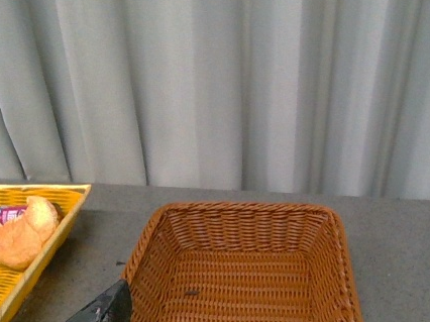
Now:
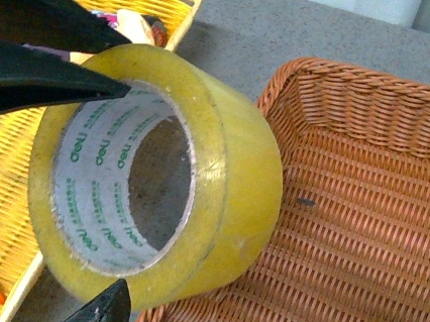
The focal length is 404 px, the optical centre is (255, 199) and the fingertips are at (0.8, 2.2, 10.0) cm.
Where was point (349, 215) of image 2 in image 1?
[225, 293]
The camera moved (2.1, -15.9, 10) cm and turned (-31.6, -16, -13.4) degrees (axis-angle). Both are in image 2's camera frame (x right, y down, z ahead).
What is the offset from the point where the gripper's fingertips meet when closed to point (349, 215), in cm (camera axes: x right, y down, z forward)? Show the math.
Match in image 1: (225, 293)
Lens distortion: small
With the camera's turn undone = (225, 293) rotated by (31.6, 16, 13.4) degrees = (347, 68)
Parallax in y = 68 - 215 = -147 px
Pixels from centre = 68 - 199 = -131 px
Depth = (focal length * move down - pixels from centre * move ahead) / parallax = (404 * (-15.9) - (-131) * 10) / (-147) = (-6423.6 - (-1310)) / (-147) = -5113.6 / (-147) = 34.8 cm
Right of the camera = (x - centre x) * depth / focal length = (349 - 255) * 34.8 / 404 = 8.1 cm
Down from the camera = (y - centre y) * depth / focal length = (215 - 199) * 34.8 / 404 = 1.4 cm
From the fingertips = (right, down, depth) - fingertips = (8.1, 1.4, 34.8) - (0.8, 2.2, 10.0) = (7.3, -0.8, 24.8) cm
If I closed now, would that point be between the fingertips? no
